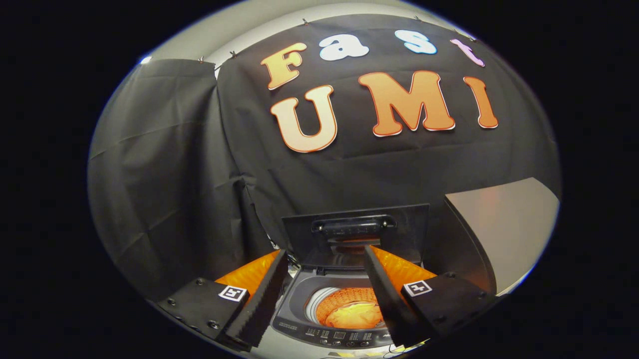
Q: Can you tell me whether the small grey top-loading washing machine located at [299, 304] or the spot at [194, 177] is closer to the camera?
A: small grey top-loading washing machine located at [299, 304]
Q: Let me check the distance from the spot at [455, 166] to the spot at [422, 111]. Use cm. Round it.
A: 32
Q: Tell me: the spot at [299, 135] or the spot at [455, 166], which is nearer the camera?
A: spot at [455, 166]
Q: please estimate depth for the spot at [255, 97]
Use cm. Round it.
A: 79
